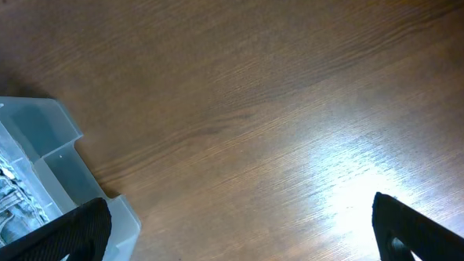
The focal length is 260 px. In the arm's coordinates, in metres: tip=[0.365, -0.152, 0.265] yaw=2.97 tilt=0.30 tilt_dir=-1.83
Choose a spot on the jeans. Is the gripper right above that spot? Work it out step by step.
Jeans: at (14, 216)
Spot straight below the gripper: (226, 118)
Error right in the picture ≈ -0.235 m
Error up in the picture ≈ -0.100 m
Picture right, in the arm's axes = (cos(yaw), sin(yaw)) = (cos(2.97), sin(2.97)) = (-0.985, 0.171)
Picture up, in the arm's axes = (-sin(yaw), cos(yaw)) = (-0.171, -0.985)
Move = error right × picture right + error up × picture up = -0.235 × (-0.985, 0.171) + (-0.100) × (-0.171, -0.985) = (0.249, 0.058) m
Target = tip + move = (0.365, -0.152) + (0.249, 0.058) = (0.614, -0.094) m
Distance to move = √(0.249² + 0.058²) = 0.256 m
Lined up (within 0.02 m)? 0.256 ≥ 0.02, so no
